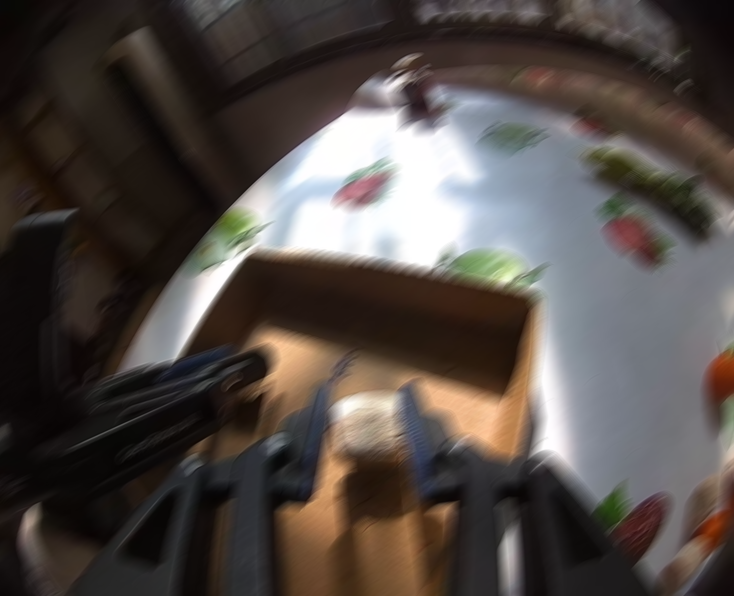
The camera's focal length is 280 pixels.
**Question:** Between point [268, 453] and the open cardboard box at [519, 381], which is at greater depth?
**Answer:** The open cardboard box at [519, 381]

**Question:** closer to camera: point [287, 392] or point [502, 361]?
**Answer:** Point [502, 361]

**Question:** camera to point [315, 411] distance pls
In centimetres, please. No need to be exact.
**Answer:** Approx. 9cm

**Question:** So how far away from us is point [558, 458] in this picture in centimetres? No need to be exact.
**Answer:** Approx. 10cm

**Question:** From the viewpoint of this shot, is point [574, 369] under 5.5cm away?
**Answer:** No

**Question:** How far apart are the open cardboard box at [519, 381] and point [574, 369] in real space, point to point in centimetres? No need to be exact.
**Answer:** Approx. 5cm

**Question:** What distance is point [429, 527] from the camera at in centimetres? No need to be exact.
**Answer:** Approx. 11cm

